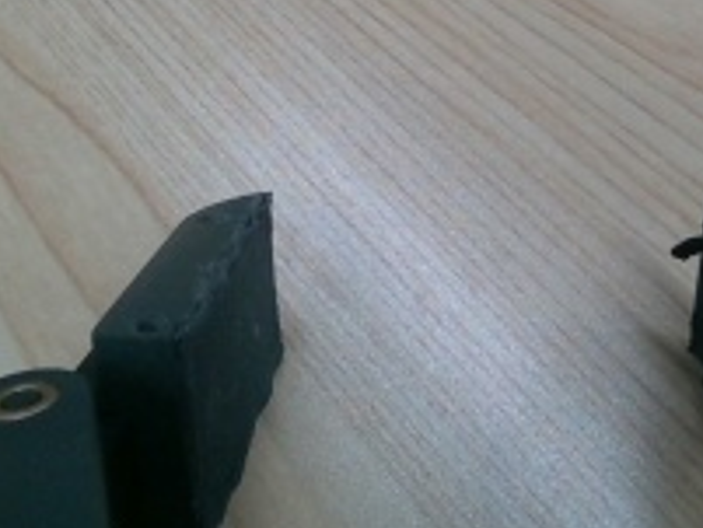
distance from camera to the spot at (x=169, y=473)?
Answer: around 6.9cm
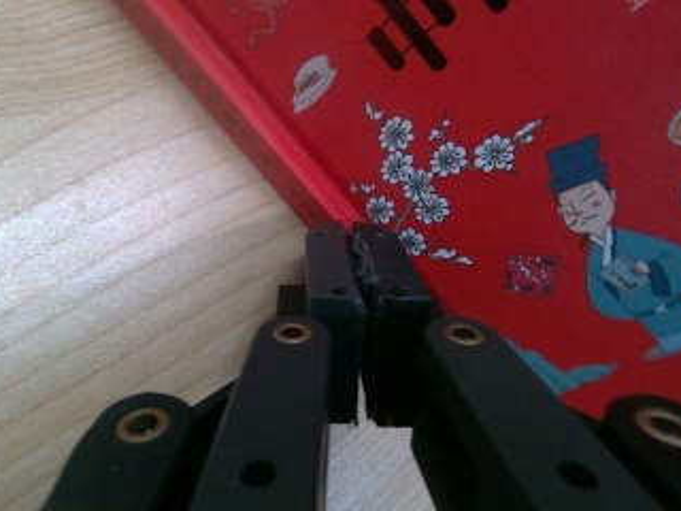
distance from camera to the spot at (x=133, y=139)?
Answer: around 9.5cm
